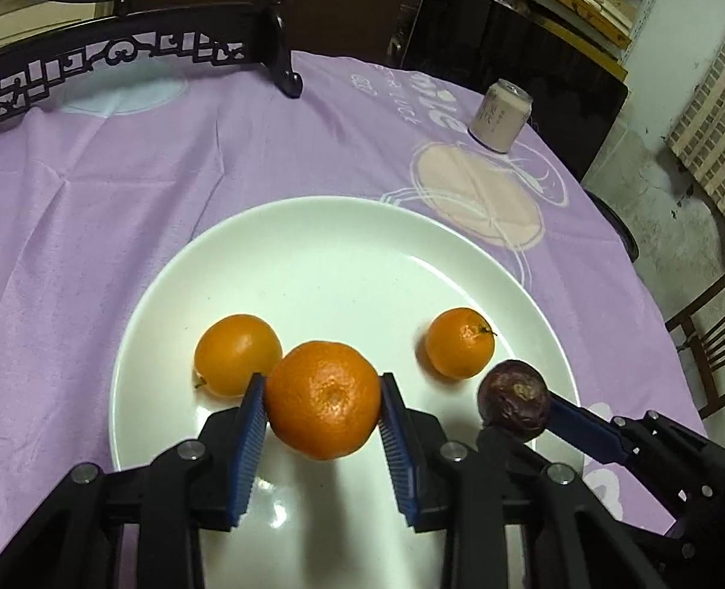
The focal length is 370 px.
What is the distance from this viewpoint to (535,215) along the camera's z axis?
37.1cm

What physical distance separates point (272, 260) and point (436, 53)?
41.04 inches

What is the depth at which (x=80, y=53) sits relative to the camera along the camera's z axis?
223 mm

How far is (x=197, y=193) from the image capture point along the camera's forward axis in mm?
236

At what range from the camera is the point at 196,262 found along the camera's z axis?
17.1cm

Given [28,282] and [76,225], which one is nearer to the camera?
[28,282]

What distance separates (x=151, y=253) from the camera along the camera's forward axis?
0.198 metres

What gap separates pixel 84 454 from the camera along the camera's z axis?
0.394ft

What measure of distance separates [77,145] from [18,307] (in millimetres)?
181

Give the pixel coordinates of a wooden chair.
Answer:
(724, 339)

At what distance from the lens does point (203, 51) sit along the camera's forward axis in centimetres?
32.5

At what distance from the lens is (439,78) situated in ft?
3.233

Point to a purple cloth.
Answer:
(24,268)

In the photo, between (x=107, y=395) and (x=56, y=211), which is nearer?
(x=107, y=395)

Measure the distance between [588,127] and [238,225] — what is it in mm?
1561

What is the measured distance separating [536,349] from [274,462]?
0.180m

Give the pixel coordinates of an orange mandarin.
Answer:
(324, 398)

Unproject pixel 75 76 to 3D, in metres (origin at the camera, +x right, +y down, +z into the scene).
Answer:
(-0.292, -0.231, 0.240)

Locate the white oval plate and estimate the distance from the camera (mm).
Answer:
(350, 244), 234 mm

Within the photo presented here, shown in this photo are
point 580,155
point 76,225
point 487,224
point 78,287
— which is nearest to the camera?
point 78,287

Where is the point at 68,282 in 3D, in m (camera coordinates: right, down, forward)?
(-0.176, -0.007, 0.168)
